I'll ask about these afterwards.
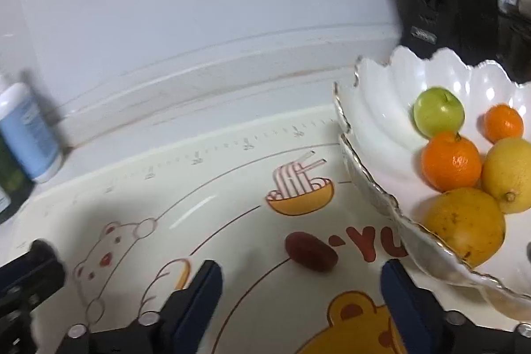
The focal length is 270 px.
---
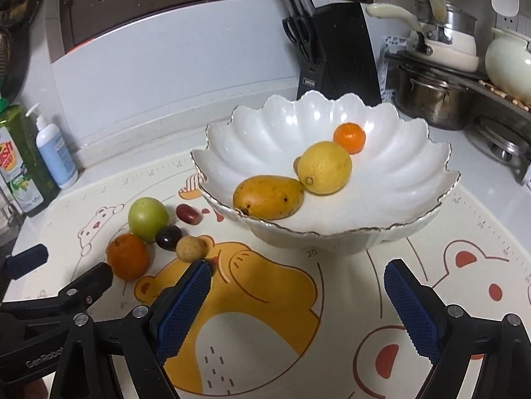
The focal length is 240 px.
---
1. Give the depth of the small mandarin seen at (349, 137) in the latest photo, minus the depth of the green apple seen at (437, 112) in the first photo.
10.1 centimetres
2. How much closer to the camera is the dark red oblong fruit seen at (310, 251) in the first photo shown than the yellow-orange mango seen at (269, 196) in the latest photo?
4.6 centimetres
